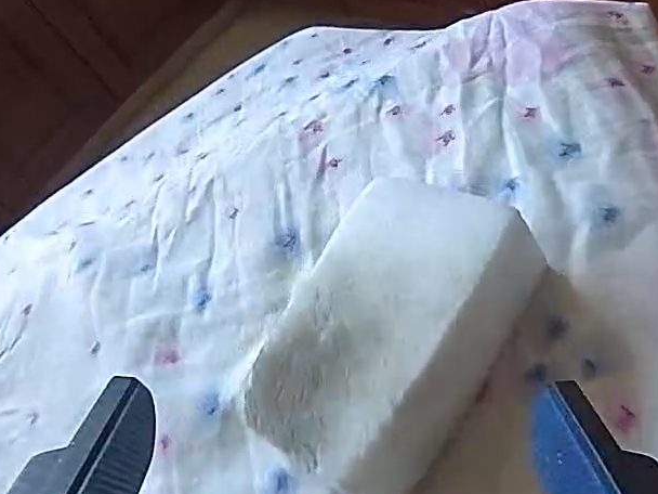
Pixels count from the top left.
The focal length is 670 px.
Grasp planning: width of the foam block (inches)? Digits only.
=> 2.2
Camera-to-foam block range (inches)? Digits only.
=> 6.2
